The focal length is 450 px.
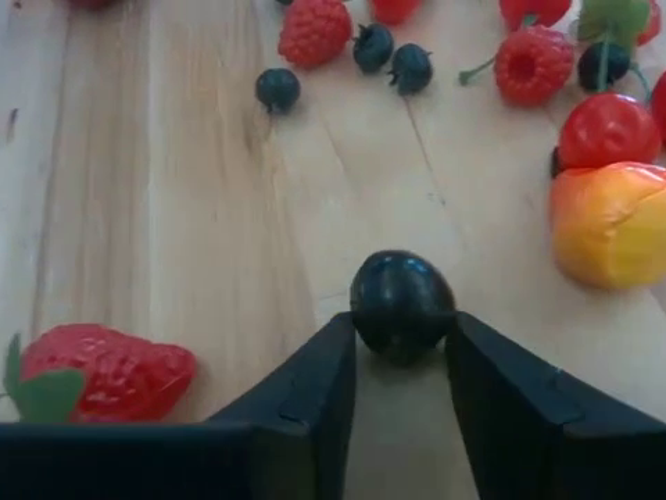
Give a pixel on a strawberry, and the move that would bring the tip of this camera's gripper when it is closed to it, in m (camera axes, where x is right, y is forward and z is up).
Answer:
(101,374), offset (-0.064, -0.016, -0.004)

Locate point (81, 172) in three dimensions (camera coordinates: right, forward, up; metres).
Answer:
(-0.082, 0.153, 0.025)

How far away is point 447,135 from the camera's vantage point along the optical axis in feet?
0.466

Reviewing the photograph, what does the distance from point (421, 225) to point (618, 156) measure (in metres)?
0.055

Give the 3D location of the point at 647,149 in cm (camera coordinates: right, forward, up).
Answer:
(8.4, 11.4, 2.7)

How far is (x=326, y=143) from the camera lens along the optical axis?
14.7 cm

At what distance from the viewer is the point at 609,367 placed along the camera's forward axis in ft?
0.333

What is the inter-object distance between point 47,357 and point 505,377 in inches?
3.36

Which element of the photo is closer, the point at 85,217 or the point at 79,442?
the point at 79,442

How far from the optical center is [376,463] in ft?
0.324

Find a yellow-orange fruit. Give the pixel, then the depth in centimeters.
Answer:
(623, 221), 9.3 centimeters

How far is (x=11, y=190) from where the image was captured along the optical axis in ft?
0.501

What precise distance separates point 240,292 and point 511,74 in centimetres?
10.5

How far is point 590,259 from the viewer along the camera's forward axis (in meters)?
0.100

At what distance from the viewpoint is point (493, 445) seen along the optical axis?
7.4 cm

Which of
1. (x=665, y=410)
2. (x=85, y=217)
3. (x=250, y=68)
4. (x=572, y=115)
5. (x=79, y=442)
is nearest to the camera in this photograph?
(x=79, y=442)

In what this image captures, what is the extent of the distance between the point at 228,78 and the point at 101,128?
4.7cm

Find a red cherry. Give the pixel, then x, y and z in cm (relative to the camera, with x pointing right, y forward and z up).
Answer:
(608,131), at (7.4, 11.5, 3.2)

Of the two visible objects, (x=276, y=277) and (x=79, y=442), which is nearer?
(x=79, y=442)

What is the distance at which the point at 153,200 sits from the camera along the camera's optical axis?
144 millimetres

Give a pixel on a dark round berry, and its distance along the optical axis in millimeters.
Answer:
[401, 302], 96 millimeters
